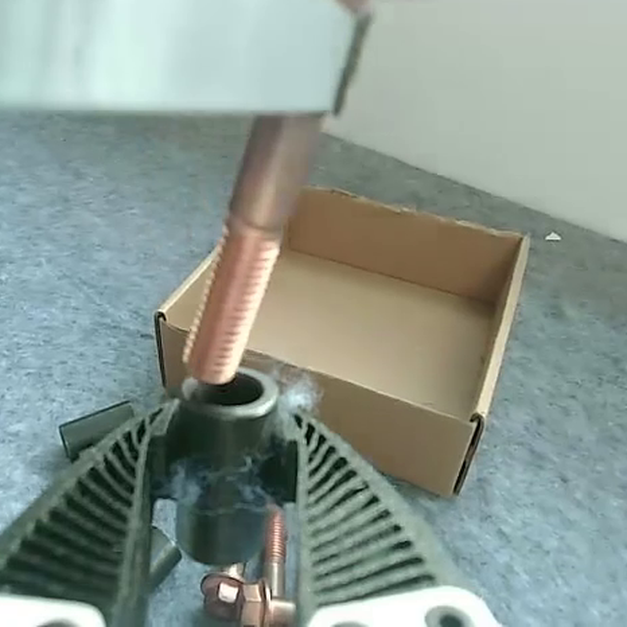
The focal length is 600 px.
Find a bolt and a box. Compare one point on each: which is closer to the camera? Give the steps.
Bolt: pixel (221, 585), depth ≈ 22.4 cm
Box: pixel (392, 303), depth ≈ 37.2 cm
Comparison: 22.4 < 37.2
Closer: bolt
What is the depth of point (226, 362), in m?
0.107
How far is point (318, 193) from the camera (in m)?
0.382
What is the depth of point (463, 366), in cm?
33.0
